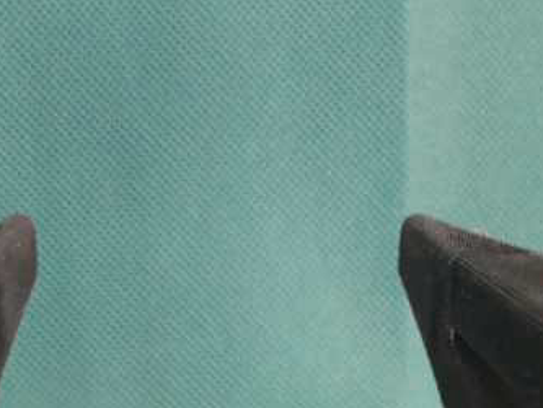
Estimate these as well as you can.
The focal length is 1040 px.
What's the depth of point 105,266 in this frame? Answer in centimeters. Approx. 21.9 cm
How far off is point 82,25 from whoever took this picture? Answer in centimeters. Approx. 21.2 cm
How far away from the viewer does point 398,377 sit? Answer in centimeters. Approx. 23.0 cm
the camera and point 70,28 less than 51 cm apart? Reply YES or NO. YES
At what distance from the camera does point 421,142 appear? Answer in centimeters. Approx. 22.5 cm
